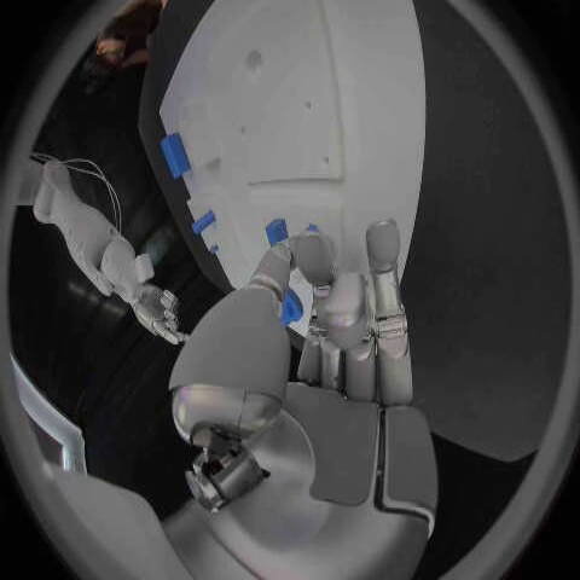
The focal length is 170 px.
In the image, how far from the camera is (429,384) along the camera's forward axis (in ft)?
0.562

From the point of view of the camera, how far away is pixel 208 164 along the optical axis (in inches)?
7.23

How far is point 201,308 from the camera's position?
105.3 centimetres

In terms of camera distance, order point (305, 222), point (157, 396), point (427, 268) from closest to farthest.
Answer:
point (427, 268) < point (305, 222) < point (157, 396)

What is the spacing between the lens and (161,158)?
27.9cm

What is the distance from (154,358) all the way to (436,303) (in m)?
1.374

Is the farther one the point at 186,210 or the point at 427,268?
the point at 186,210

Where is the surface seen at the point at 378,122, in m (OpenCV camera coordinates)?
(0.052, -0.082, 0.072)

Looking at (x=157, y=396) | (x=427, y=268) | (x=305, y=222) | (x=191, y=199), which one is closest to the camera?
(x=427, y=268)

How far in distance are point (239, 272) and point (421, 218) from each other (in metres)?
0.294

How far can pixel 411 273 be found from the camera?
12.0 centimetres

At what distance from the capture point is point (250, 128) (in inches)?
4.54

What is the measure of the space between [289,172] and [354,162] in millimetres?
53

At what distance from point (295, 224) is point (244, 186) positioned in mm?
72

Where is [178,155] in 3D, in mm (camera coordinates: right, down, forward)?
(-177, -167, 185)

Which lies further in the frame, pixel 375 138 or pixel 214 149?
pixel 214 149

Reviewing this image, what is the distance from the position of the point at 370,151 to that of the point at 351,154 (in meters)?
0.014

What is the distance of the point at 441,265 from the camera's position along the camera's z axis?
97mm

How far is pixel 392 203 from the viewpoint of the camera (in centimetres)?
9.7

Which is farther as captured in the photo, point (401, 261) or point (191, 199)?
point (191, 199)

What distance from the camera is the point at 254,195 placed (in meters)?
0.166

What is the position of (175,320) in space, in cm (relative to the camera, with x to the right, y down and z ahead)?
(-27.6, 5.7, 33.0)

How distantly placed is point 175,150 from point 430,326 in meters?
0.380
